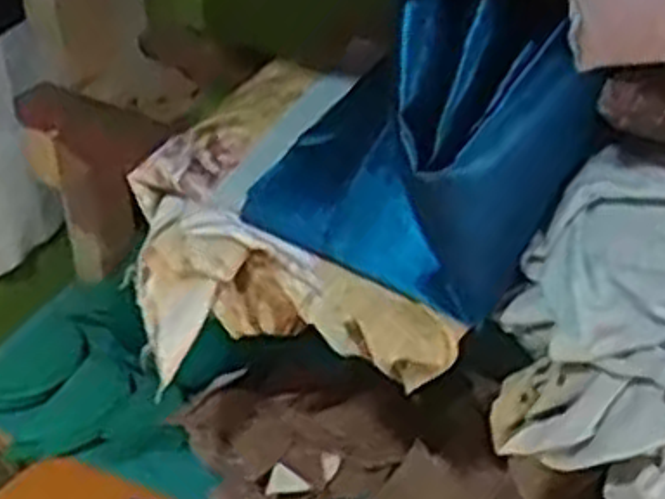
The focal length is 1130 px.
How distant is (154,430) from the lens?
3.154ft

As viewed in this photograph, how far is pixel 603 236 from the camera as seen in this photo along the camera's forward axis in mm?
675

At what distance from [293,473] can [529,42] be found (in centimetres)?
42.4

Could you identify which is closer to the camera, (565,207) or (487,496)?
(565,207)

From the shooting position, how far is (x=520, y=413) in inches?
27.85

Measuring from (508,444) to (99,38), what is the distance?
545 mm

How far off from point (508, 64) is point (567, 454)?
0.786ft

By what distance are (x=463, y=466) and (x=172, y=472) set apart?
244mm

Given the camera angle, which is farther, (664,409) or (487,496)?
(487,496)

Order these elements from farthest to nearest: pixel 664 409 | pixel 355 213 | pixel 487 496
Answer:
pixel 487 496, pixel 355 213, pixel 664 409

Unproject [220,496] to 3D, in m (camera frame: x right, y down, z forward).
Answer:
(-0.092, 0.204, 0.922)

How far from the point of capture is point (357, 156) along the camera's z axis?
73.4 centimetres

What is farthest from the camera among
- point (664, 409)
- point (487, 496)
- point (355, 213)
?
point (487, 496)

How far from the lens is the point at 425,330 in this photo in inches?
27.14

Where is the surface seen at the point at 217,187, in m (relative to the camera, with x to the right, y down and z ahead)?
(-0.076, -0.040, 0.747)

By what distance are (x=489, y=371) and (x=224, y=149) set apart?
1.210 ft

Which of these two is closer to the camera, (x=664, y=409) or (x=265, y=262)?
(x=664, y=409)

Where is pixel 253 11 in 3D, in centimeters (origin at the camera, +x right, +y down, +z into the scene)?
(-6.9, -20.9, 101.1)

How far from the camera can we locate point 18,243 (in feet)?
3.74

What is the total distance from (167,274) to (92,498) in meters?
0.17

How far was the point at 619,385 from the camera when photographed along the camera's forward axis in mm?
658

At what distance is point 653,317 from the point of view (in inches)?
24.78

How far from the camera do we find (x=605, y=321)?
643mm
